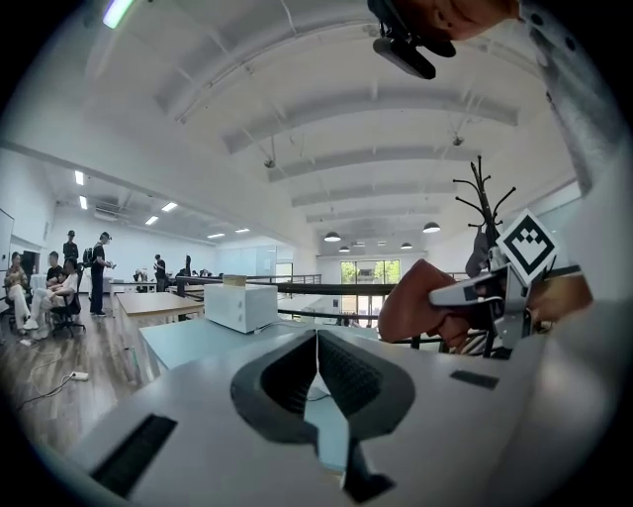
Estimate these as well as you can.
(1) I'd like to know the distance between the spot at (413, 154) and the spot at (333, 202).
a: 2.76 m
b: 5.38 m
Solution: a
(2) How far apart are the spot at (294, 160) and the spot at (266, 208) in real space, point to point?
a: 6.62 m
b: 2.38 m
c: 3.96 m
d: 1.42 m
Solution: d
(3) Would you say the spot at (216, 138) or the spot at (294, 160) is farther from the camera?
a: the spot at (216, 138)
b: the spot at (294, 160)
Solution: b
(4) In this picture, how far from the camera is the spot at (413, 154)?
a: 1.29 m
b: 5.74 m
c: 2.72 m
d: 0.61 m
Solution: c
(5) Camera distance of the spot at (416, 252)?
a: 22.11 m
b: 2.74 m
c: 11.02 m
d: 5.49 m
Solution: d
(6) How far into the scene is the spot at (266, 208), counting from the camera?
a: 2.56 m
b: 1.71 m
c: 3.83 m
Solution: c
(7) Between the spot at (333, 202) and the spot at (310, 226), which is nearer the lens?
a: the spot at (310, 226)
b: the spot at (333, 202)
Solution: b
